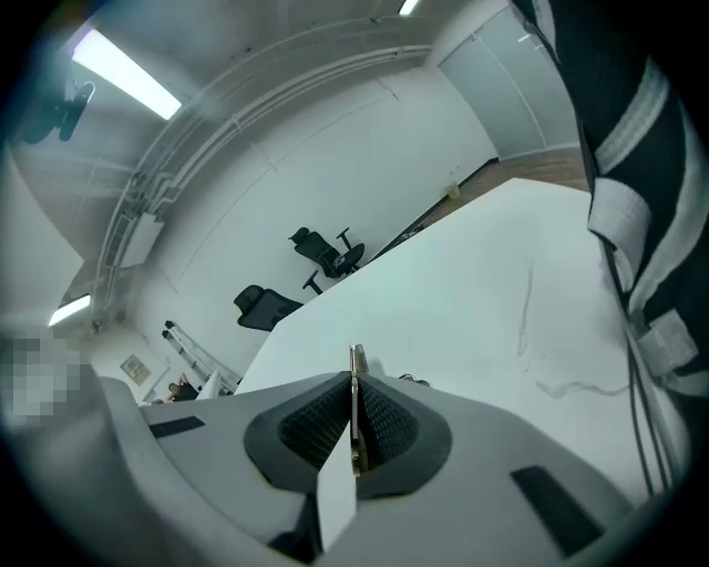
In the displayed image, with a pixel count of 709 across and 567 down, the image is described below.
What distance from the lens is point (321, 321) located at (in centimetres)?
41.3

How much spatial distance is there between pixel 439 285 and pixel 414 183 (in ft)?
9.395

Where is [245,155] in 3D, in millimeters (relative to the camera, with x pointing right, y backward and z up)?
(-1541, -1720, 1851)

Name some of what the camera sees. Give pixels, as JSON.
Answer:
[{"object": "metal clip", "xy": [357, 364]}]

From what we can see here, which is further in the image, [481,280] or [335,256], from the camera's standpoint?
[335,256]

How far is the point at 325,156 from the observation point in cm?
199.2

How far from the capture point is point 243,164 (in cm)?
175.2

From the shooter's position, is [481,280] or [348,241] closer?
[481,280]

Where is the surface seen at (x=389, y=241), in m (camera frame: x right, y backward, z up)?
(0.535, -2.592, 0.735)

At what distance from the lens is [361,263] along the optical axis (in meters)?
2.575

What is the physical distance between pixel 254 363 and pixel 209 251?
2.427 m

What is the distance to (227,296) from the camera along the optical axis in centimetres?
220.5

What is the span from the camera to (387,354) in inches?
8.40

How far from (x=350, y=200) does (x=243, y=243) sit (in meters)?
1.653

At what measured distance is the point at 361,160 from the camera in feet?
6.935

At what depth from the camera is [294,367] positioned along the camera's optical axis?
1.104 ft

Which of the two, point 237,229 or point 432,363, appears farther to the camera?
point 237,229

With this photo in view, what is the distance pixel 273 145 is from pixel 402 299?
2.794 m
